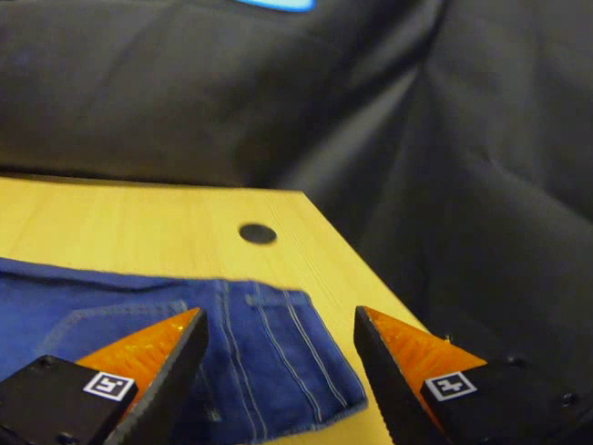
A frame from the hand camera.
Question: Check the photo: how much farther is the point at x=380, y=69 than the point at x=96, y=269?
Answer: 30.6 cm

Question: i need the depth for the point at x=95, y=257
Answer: 24.9 cm

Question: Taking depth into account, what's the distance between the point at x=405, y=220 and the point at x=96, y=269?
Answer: 68.0 cm

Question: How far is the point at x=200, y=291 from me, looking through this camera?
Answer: 26.5 cm

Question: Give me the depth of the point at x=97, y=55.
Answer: 28.3 cm

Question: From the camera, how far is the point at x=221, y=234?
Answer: 37.6 cm

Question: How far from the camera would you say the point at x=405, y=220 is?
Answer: 71.7 cm

